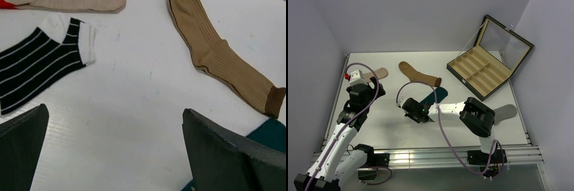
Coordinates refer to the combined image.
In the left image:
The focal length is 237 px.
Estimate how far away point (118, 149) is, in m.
0.351
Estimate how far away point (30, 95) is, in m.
0.331
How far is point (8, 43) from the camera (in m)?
0.349
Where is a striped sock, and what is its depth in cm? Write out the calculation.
Pixel: (28, 68)
Opposite edges: (17, 43), (45, 89)
Size in the image = √((45 - 17)² + (89 - 43)²) = 54 px
Real size ≈ 8.0 cm
Distance from the camera = focal length · real size / size in the image = 237 · 8.0 / 54 = 35.1 cm
